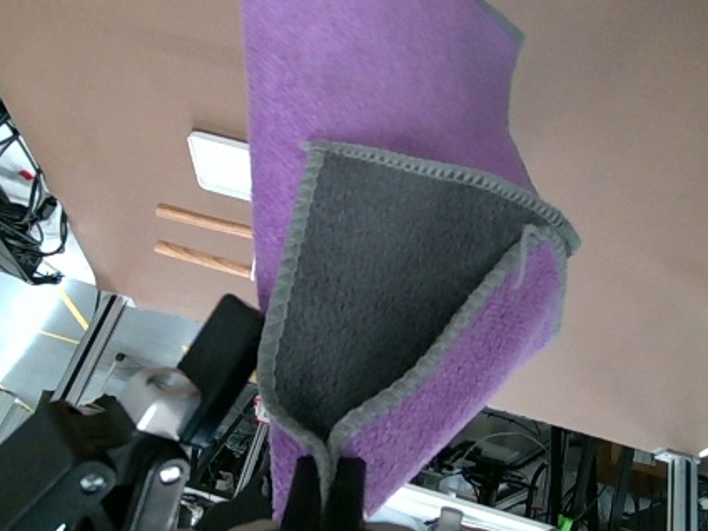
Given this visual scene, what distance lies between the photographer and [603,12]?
486 millimetres

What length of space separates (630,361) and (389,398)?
0.892 meters

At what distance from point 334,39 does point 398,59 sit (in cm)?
2.1

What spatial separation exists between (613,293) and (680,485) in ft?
2.206

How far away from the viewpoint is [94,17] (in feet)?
2.107

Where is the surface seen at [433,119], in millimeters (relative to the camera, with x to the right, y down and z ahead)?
(25, -47, 205)

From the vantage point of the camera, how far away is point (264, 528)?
0.137 metres

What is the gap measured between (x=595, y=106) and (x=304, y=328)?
18.75 inches

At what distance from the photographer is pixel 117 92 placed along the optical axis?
0.734 metres

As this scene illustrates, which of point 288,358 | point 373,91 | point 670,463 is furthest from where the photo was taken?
point 670,463

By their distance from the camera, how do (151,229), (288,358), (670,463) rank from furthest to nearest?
(670,463) → (151,229) → (288,358)

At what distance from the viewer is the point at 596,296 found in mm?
826

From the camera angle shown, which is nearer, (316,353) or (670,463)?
(316,353)

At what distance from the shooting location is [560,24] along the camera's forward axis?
0.504m

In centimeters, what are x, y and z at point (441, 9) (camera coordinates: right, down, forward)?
(2.9, -8.4, 20.8)

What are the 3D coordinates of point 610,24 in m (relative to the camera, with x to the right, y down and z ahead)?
(0.200, -0.188, 0.492)

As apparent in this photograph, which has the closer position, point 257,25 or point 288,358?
point 288,358

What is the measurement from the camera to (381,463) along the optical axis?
16.4 centimetres

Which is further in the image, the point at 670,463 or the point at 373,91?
the point at 670,463

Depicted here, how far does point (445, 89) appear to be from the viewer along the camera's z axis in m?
0.208

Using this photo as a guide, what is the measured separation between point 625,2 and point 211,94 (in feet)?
1.376

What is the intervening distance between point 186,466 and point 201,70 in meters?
0.446

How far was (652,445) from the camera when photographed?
120.7 centimetres
